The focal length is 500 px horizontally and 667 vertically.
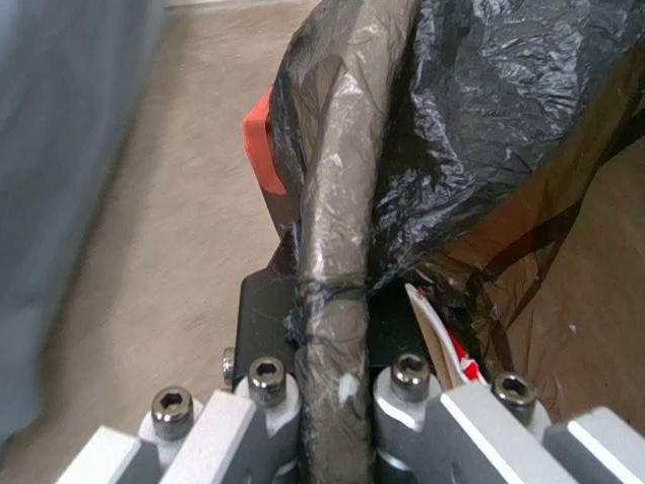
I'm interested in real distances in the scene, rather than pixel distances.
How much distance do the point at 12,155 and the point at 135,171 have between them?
30.5cm

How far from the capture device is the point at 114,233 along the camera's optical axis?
2.317 ft

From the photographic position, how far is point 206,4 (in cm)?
98.8

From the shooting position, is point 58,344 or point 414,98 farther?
point 58,344

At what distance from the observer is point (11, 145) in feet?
1.514

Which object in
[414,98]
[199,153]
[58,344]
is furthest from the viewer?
[199,153]

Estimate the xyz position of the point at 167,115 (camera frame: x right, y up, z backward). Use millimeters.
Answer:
(-269, 164, -829)

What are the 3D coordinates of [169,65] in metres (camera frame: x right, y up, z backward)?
(-0.289, 0.249, -0.900)

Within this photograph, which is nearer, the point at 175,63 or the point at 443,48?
the point at 443,48

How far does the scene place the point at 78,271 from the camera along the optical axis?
0.679 m

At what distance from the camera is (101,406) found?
0.576 m

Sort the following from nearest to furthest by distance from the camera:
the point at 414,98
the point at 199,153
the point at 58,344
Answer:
the point at 414,98 → the point at 58,344 → the point at 199,153

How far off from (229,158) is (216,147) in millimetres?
29

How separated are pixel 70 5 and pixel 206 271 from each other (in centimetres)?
30.1

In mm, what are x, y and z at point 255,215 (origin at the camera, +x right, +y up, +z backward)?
(-97, 29, -706)

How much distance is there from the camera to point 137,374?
59.3 centimetres

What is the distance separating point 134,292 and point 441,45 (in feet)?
1.987

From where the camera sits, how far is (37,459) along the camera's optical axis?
0.548 m

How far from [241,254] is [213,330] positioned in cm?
9.3

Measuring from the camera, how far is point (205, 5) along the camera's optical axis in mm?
989

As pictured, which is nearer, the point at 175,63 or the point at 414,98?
the point at 414,98

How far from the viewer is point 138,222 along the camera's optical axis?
71.4 cm

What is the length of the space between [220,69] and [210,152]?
16.6 centimetres
